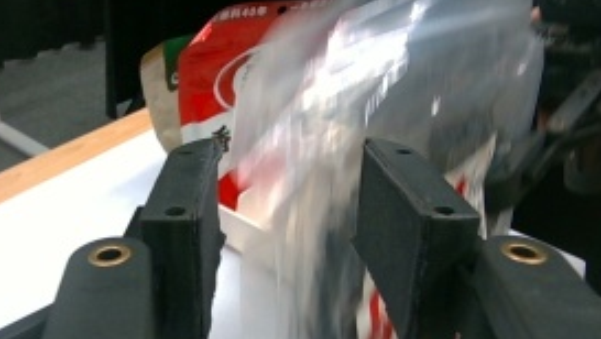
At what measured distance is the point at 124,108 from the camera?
1417mm

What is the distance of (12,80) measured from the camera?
207.8cm

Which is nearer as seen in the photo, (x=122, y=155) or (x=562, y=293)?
(x=562, y=293)

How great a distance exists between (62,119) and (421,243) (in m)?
2.025

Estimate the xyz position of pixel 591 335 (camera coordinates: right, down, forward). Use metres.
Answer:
(0.035, 0.020, 0.060)

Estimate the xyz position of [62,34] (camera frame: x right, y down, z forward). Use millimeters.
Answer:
(-1203, -685, 2362)

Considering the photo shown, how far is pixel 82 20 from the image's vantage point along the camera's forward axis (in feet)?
8.000

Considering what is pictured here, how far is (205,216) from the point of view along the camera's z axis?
0.294ft

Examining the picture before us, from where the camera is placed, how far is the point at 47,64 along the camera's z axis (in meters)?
2.269

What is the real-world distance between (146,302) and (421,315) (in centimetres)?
5.0

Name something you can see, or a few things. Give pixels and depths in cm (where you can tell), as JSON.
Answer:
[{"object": "red bag", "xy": [219, 58], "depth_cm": 36.7}, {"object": "blurred clear bag", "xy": [410, 102]}]

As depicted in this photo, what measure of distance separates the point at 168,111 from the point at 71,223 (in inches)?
5.87

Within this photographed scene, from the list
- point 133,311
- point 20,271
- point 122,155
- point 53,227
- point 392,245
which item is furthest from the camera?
point 122,155

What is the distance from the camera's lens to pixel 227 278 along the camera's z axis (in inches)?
16.08

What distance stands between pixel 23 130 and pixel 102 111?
31.8cm

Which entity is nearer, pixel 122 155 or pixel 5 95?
pixel 122 155

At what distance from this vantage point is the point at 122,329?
58mm

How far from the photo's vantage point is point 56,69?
2.235 m
